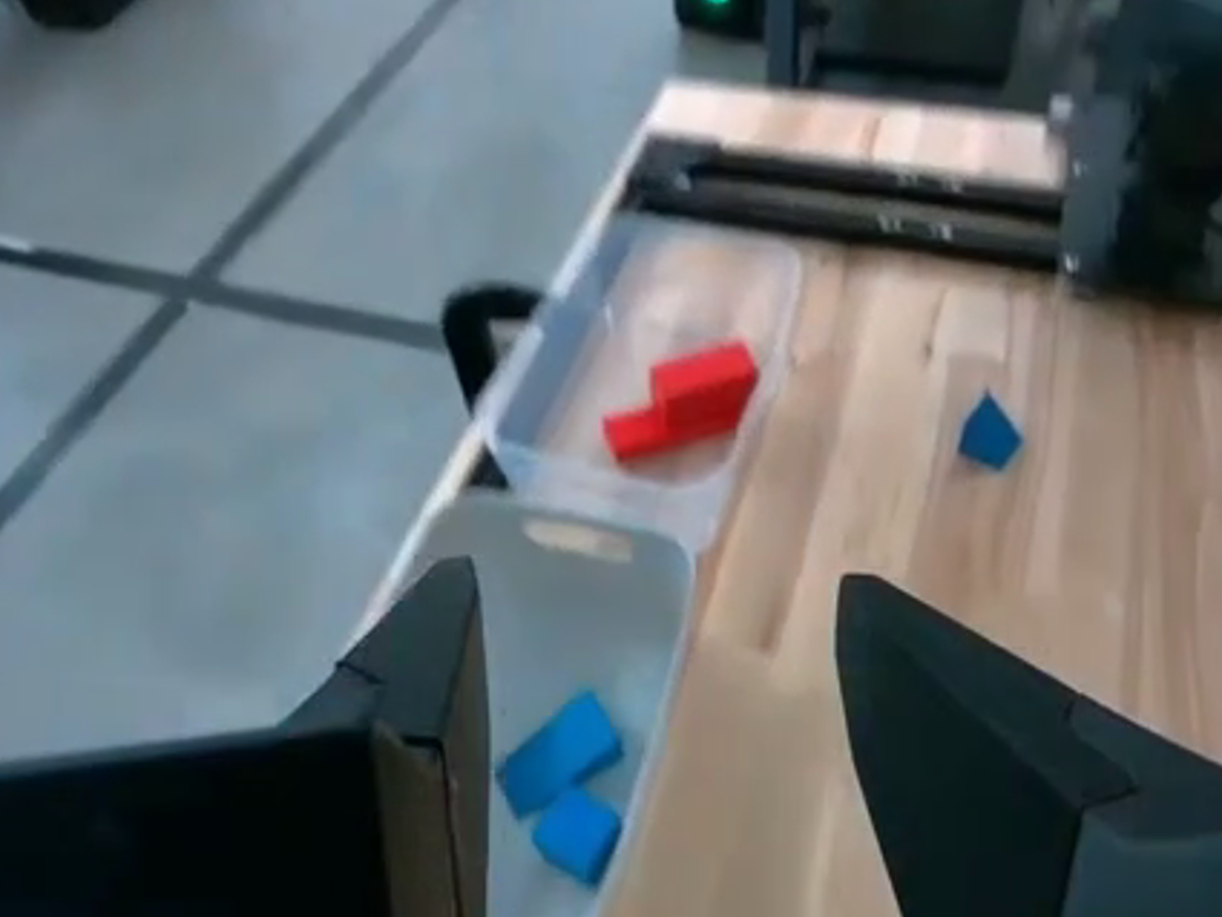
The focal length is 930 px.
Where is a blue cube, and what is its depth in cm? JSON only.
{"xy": [576, 829], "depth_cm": 41.6}
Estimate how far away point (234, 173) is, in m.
2.351
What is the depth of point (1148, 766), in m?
0.064
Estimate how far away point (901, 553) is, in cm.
52.6
